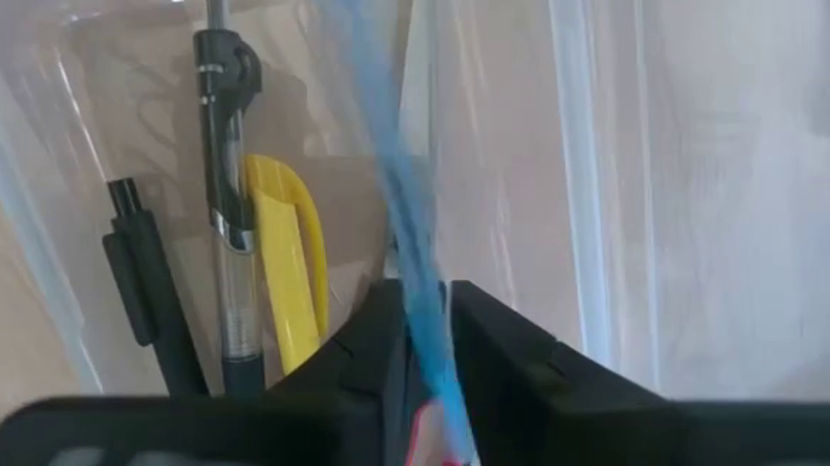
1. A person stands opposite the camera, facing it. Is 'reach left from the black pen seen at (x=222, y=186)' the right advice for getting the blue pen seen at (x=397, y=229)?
yes
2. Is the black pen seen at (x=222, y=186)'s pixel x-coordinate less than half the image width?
yes
